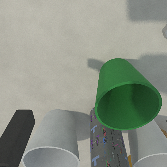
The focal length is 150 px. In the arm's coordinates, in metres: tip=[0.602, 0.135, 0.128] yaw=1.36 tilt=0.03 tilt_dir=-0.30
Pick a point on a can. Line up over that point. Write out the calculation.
Can: at (106, 147)
Spot straight below the gripper: (93, 48)
Error right in the picture ≈ 0.017 m
Error up in the picture ≈ -0.106 m
Picture right, in the arm's axes = (cos(yaw), sin(yaw)) = (cos(1.36), sin(1.36)) = (0.209, 0.978)
Picture up, in the arm's axes = (-sin(yaw), cos(yaw)) = (-0.978, 0.209)
Move = error right × picture right + error up × picture up = 0.017 × (0.209, 0.978) + (-0.106) × (-0.978, 0.209) = (0.107, -0.006) m
Target = tip + move = (0.602, 0.135) + (0.107, -0.006) = (0.709, 0.129) m
Distance to move = √(0.107² + (-0.006)²) = 0.107 m
Already lined up (within 0.02 m)? 0.107 ≥ 0.02, so no
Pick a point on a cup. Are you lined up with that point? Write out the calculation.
Cup: at (126, 98)
Spot straight below the gripper: (93, 48)
Error right in the picture ≈ 0.050 m
Error up in the picture ≈ -0.067 m
Picture right, in the arm's axes = (cos(yaw), sin(yaw)) = (cos(1.36), sin(1.36)) = (0.209, 0.978)
Picture up, in the arm's axes = (-sin(yaw), cos(yaw)) = (-0.978, 0.209)
Move = error right × picture right + error up × picture up = 0.050 × (0.209, 0.978) + (-0.067) × (-0.978, 0.209) = (0.076, 0.035) m
Target = tip + move = (0.602, 0.135) + (0.076, 0.035) = (0.678, 0.170) m
Distance to move = √(0.076² + 0.035²) = 0.084 m
Lined up (within 0.02 m)? 0.084 ≥ 0.02, so no
